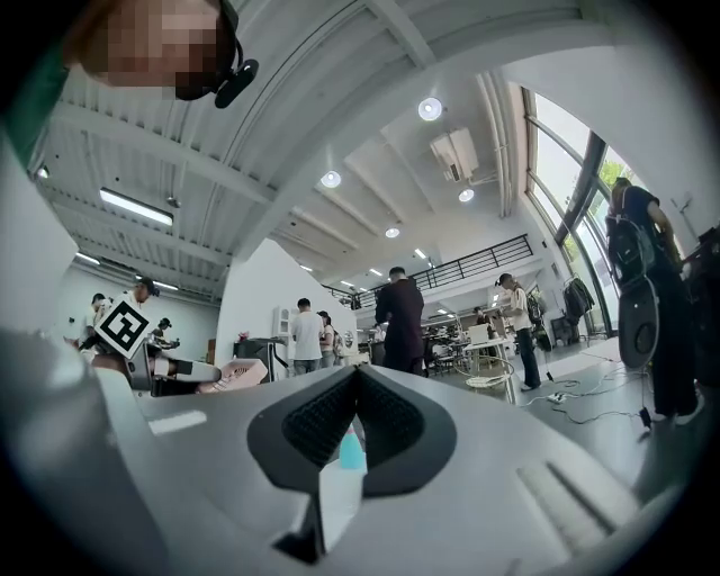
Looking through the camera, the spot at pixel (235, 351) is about 2.102m away.
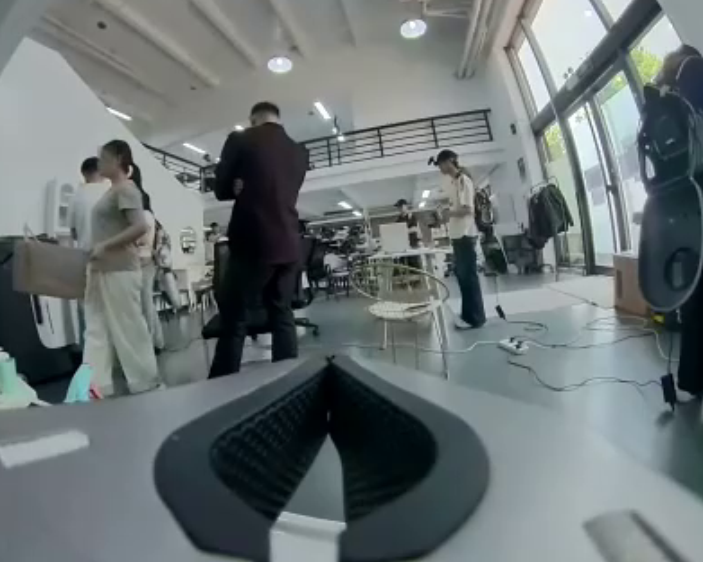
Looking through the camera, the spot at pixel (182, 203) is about 4.264m away.
